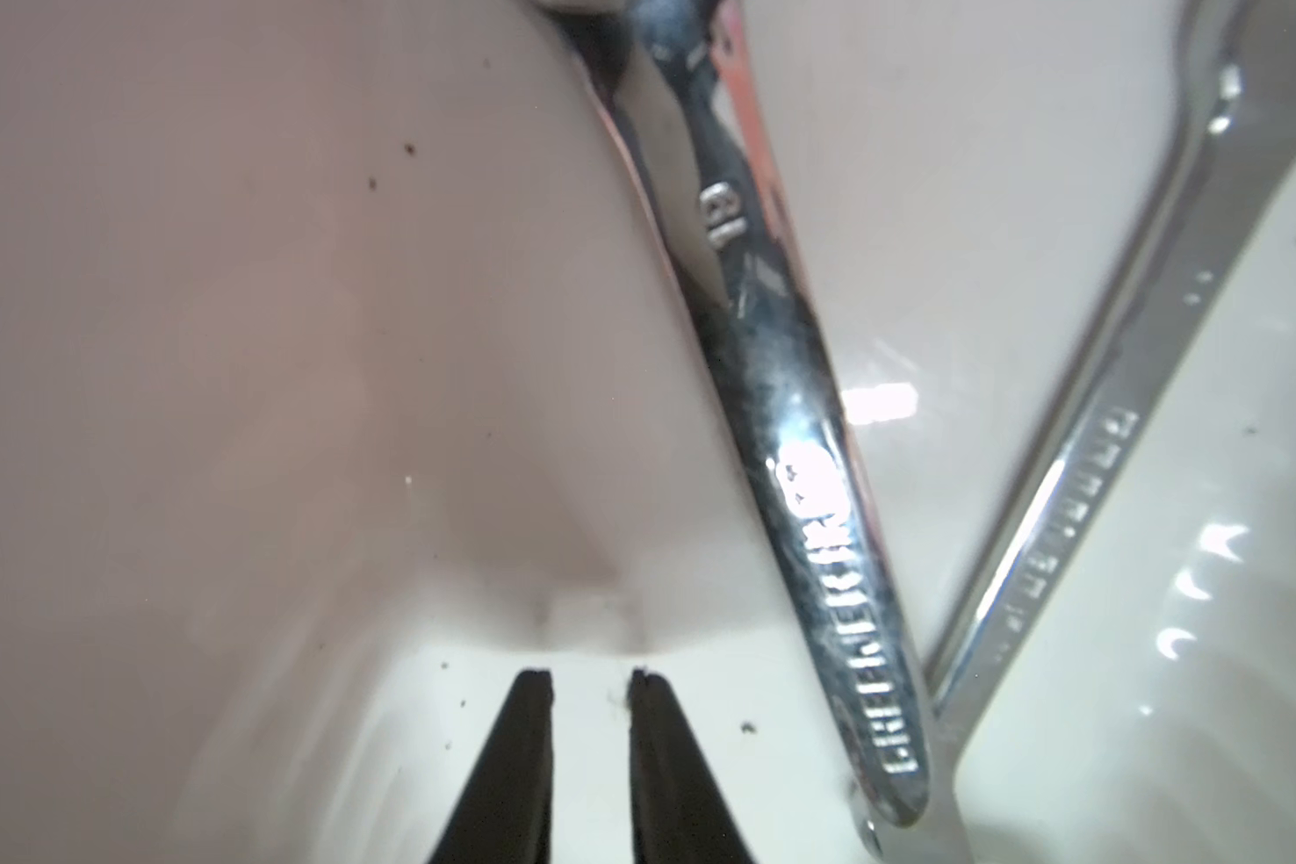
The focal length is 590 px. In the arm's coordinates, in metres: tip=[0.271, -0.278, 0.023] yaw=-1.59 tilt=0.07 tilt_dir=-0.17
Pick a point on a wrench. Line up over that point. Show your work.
Wrench: at (1263, 82)
Where the gripper would land: (586, 646)
Offset right in the picture ~ 0.074 m
Offset up in the picture ~ 0.086 m
Picture right, in the arm's axes = (cos(yaw), sin(yaw)) = (cos(-1.59), sin(-1.59)) = (-0.019, -1.000)
Picture up, in the arm's axes = (-sin(yaw), cos(yaw)) = (1.000, -0.019)
Move = offset right * picture right + offset up * picture up = 0.074 * (-0.019, -1.000) + 0.086 * (1.000, -0.019) = (0.085, -0.076) m
Goal = tip + move = (0.271, -0.278) + (0.085, -0.076) = (0.356, -0.354) m
Length of the move = sqrt(0.085**2 + (-0.076)**2) = 0.114 m
Lined up already (within 0.02 m)? 0.114 >= 0.02, so no
